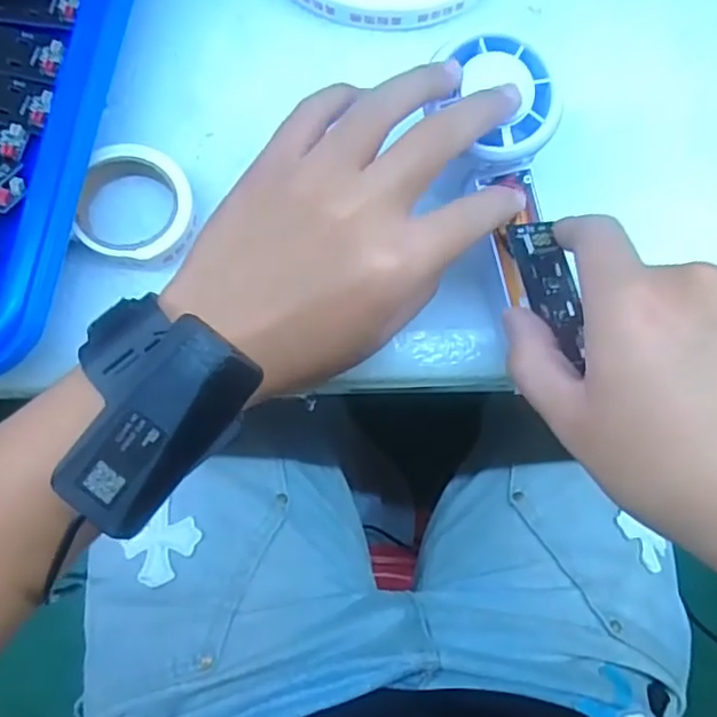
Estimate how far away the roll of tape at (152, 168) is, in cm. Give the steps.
Endpoints: (135, 143), (135, 263)
Real size ~ 5.5 cm
Size in the image = 263 - 143 = 120 px
Focal length ~ 670 px
Distance from the camera = focal length * real size / size in the image = 670 * 5.5 / 120 = 30.7 cm
